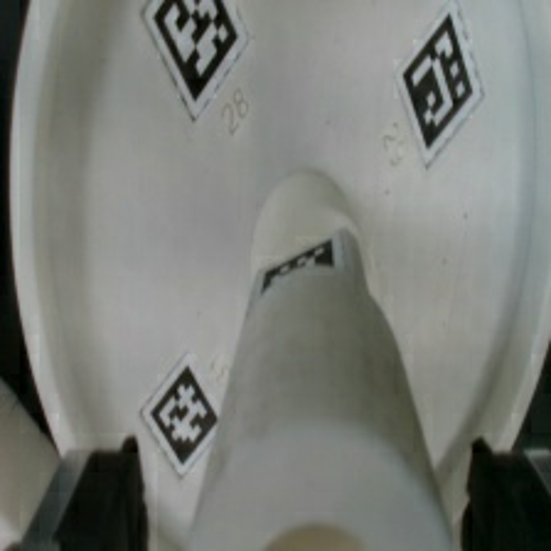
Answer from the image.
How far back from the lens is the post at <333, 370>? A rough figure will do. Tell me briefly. 59 millimeters.
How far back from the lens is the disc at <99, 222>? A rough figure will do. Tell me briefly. 141 millimeters.
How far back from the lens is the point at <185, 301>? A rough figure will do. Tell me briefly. 151 millimeters.
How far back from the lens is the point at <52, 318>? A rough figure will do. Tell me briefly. 142 millimeters.
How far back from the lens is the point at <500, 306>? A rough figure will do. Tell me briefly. 162 millimeters.
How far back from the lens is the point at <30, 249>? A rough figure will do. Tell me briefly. 130 millimeters.
